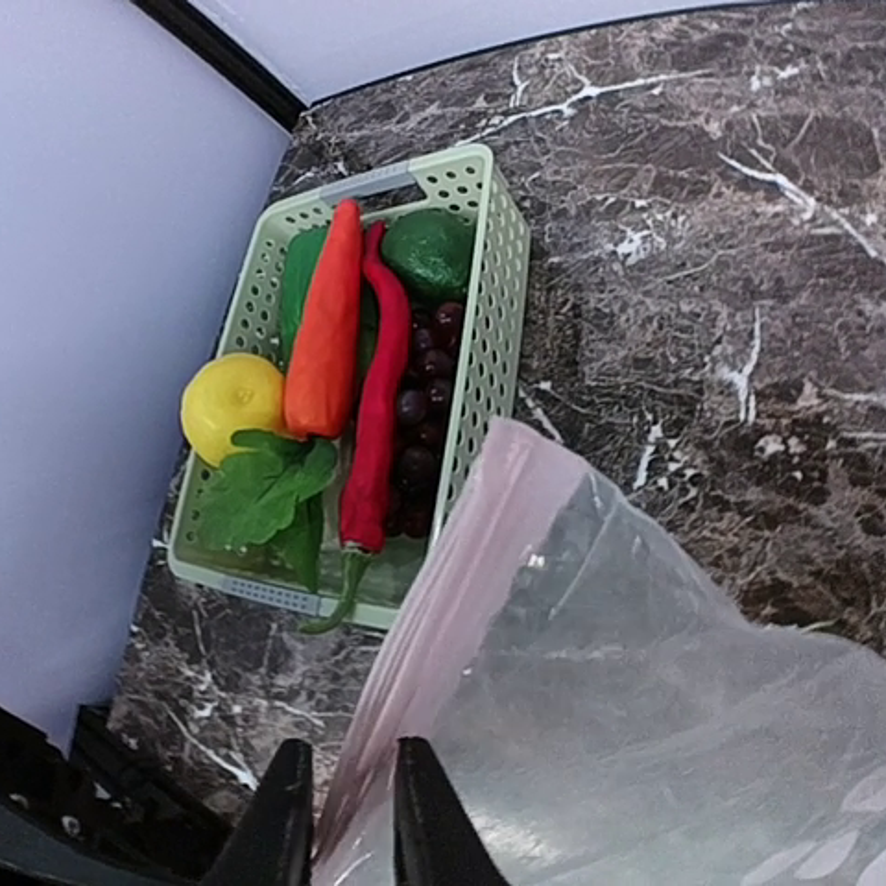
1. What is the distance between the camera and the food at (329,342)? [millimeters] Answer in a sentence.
Looking through the camera, the food at (329,342) is about 378 millimetres away.
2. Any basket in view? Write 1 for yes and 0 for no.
1
